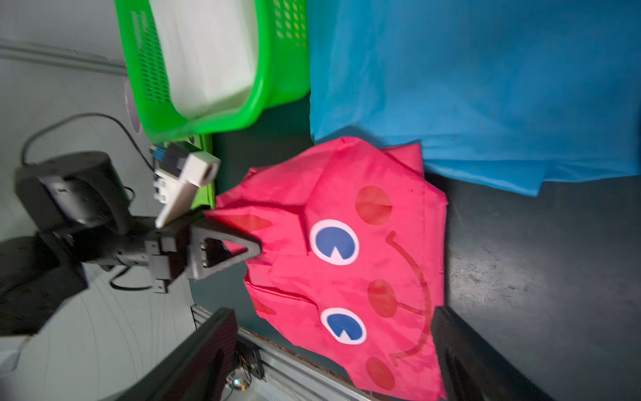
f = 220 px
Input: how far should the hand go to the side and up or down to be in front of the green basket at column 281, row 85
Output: left by 4.2 cm; up by 8.1 cm
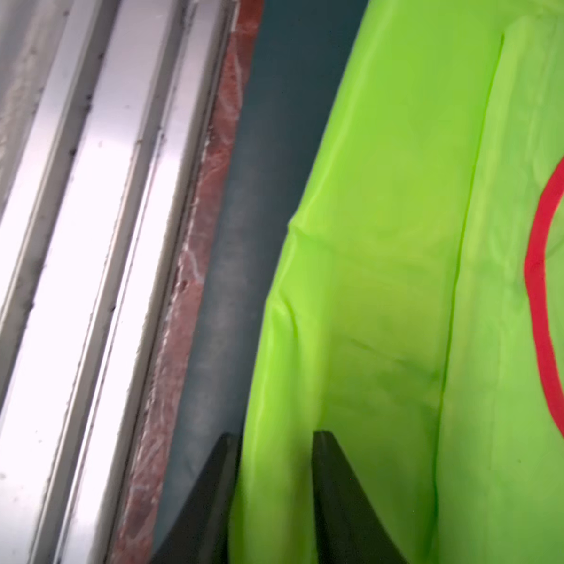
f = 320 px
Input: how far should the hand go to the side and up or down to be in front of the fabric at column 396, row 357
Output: right by 4.5 cm; up by 1.6 cm
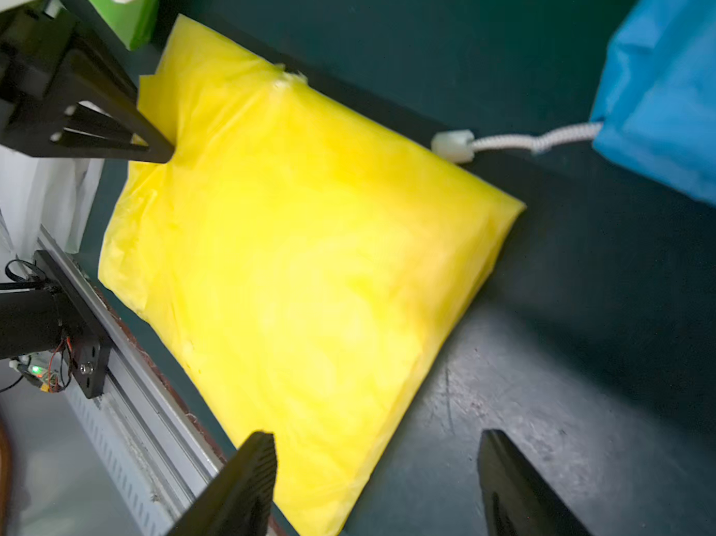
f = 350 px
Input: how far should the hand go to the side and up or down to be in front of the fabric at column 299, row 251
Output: left by 3.2 cm; up by 1.6 cm
